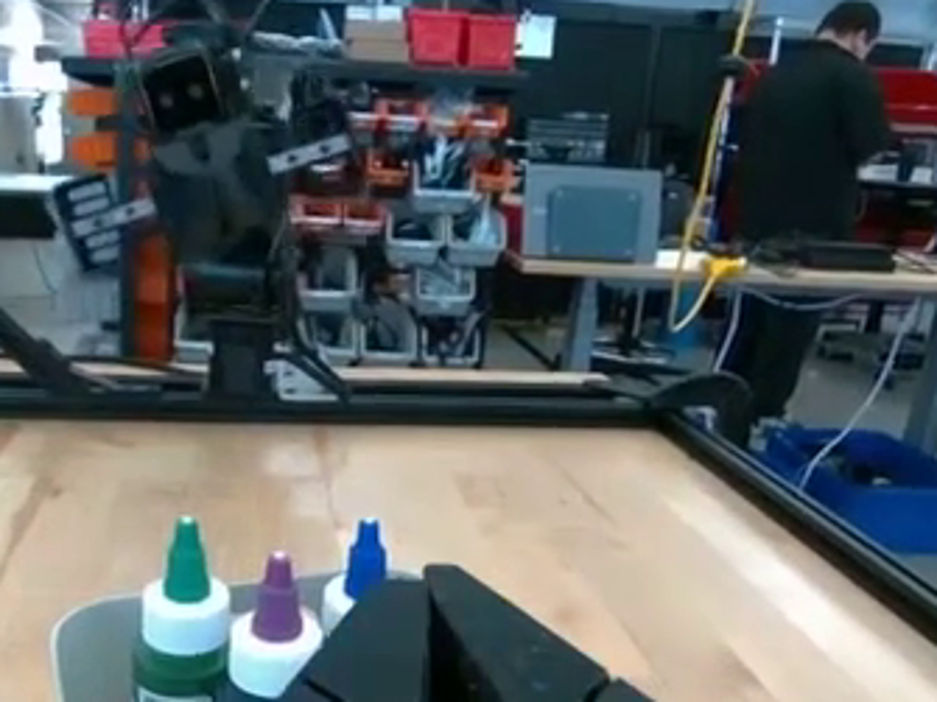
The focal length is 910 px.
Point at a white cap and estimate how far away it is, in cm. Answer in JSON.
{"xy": [183, 625], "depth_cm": 28.1}
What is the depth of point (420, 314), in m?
2.283
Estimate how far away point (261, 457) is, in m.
0.681
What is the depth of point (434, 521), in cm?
59.1
